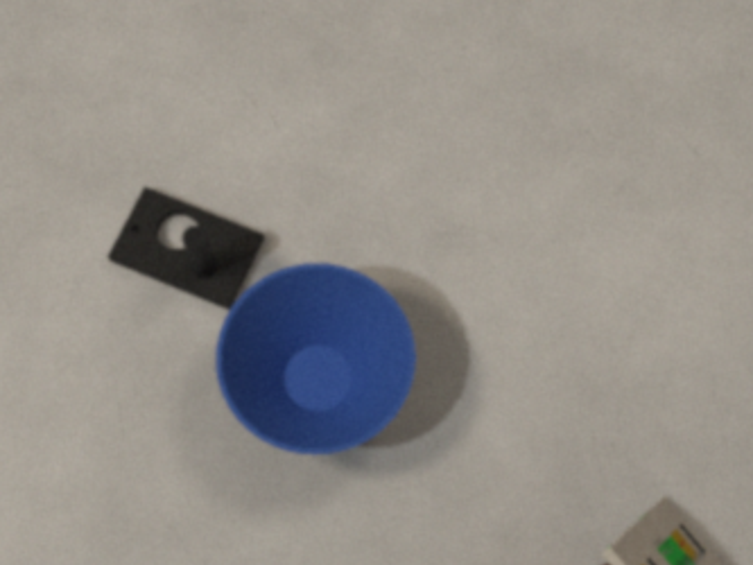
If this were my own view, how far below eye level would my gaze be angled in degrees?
70
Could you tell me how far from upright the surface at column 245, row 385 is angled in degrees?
36
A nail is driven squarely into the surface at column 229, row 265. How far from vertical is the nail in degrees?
2
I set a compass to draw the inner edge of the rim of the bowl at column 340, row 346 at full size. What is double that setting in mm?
105
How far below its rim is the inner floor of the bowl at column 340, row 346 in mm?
45
